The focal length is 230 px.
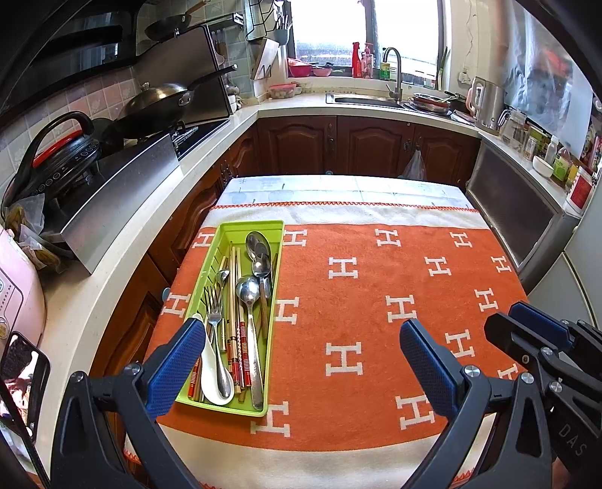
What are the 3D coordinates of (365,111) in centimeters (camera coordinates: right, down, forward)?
(28.4, -62.0, 83.1)

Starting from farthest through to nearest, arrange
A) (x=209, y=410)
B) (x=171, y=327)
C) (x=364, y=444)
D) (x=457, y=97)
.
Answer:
(x=457, y=97) > (x=171, y=327) > (x=209, y=410) > (x=364, y=444)

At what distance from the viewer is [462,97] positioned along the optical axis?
89.0 cm

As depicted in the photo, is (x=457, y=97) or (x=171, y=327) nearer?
(x=171, y=327)

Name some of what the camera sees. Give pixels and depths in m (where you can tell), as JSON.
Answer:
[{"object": "sink", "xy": [369, 100], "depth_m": 1.053}, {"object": "fork", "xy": [213, 320], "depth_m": 0.300}, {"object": "green utensil tray", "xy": [277, 241]}, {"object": "white ceramic spoon", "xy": [213, 372], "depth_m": 0.248}, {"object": "wok", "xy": [158, 102], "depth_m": 0.477}, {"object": "grey cabinet", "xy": [516, 211]}]

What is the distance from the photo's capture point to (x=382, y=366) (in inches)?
10.03

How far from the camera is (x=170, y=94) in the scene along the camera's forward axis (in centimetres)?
49.3

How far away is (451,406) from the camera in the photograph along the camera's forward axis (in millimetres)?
53

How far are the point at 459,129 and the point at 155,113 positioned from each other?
124.8 centimetres

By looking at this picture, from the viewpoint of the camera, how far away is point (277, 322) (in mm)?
309

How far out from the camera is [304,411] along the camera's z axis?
0.224 m

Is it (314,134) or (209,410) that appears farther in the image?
(314,134)

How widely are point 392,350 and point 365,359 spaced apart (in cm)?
4.0

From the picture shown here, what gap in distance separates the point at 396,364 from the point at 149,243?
428 mm

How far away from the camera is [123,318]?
295 mm

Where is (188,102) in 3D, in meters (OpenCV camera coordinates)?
(-0.359, -0.495, 0.561)

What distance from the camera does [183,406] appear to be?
22.3 cm

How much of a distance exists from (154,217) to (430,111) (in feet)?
4.265
